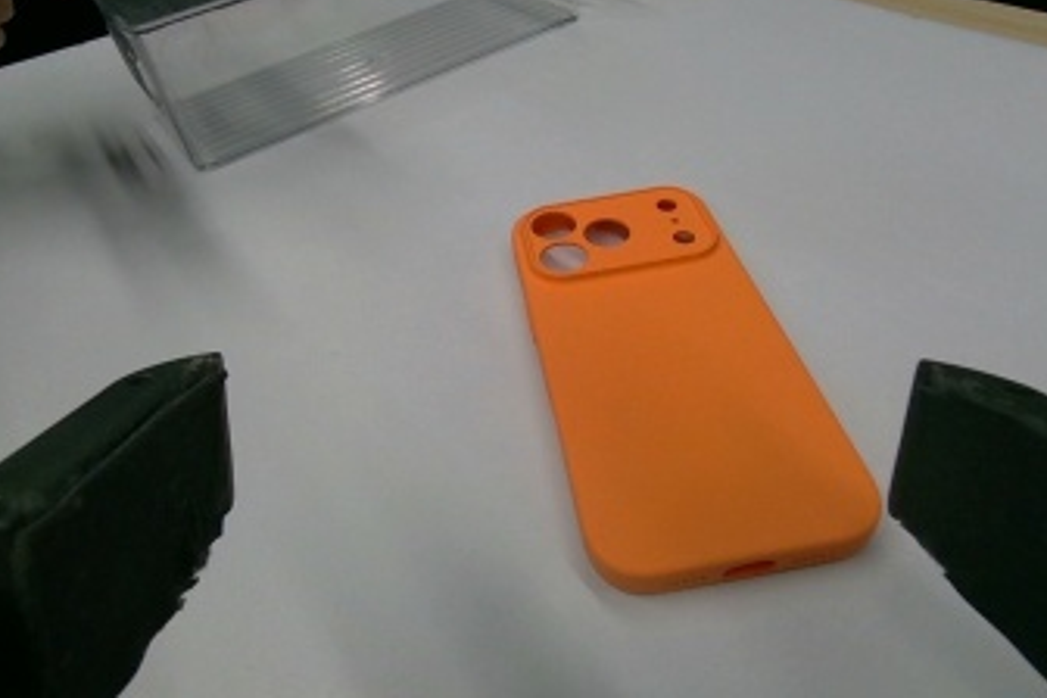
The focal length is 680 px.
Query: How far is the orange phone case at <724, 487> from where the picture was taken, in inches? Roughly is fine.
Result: That's 7 in.
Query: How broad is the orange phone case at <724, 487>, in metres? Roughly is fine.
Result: I'd estimate 0.07 m.
